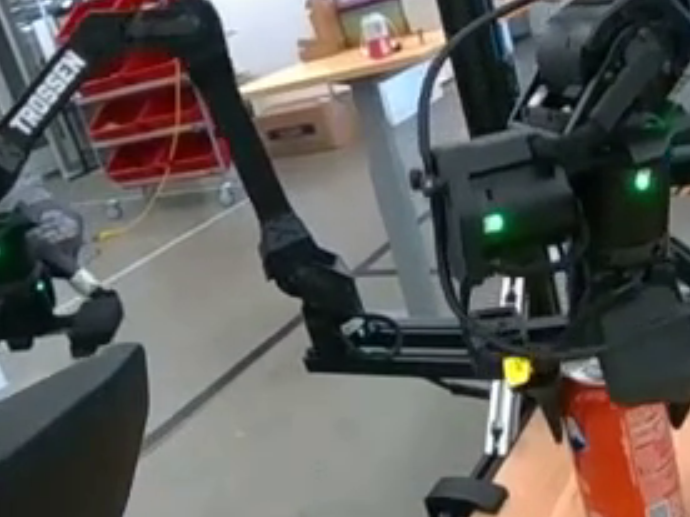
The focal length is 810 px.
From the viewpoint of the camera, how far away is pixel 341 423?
8.001 feet

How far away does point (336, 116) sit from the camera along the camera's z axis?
4.94 m

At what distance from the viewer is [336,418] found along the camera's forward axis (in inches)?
97.69

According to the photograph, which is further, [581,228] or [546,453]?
[546,453]

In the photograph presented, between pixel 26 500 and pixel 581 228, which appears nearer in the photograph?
pixel 26 500

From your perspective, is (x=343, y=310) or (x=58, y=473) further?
(x=343, y=310)

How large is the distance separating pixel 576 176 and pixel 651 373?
111 millimetres

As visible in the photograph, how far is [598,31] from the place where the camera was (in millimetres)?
397

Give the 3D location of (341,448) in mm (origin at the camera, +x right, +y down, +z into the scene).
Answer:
(-9, 533, 2303)

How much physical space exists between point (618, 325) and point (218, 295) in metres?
3.44

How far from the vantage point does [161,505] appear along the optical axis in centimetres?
230.2

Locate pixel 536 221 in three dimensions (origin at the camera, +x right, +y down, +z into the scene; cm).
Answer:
(10.0, -2.0, 41.9)

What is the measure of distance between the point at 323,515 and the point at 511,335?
168.5 centimetres

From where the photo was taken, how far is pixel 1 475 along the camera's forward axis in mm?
73

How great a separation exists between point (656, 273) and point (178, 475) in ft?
7.13

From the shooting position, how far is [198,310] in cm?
369.8

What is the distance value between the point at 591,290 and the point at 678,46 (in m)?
0.14

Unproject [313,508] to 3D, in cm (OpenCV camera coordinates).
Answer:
(-7.8, 63.5, 208.6)

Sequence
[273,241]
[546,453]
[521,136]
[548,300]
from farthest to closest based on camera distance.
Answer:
[273,241] > [546,453] > [548,300] > [521,136]

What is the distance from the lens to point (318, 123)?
4.97 metres

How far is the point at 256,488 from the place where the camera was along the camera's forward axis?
2.25 metres

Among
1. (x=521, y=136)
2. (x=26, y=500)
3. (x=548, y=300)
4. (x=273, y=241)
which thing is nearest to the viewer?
(x=26, y=500)

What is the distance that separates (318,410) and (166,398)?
684 mm
